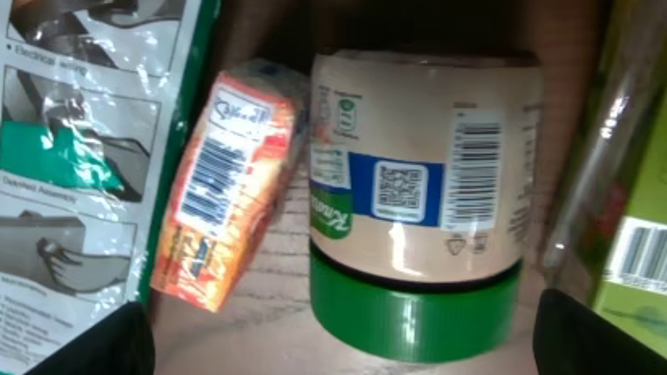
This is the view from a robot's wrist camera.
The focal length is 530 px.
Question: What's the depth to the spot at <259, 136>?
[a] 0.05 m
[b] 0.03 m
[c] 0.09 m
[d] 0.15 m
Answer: [d] 0.15 m

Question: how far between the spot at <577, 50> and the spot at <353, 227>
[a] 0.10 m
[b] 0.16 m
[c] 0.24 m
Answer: [a] 0.10 m

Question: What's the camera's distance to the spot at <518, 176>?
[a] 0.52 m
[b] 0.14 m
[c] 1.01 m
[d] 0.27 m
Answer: [b] 0.14 m

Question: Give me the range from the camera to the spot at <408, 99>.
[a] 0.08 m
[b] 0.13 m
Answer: [b] 0.13 m

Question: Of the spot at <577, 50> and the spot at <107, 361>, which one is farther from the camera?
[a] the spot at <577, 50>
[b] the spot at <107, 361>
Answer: [a] the spot at <577, 50>

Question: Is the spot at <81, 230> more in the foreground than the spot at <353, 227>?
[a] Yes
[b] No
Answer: [b] No

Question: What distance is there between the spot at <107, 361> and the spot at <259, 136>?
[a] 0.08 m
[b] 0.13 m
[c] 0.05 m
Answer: [a] 0.08 m

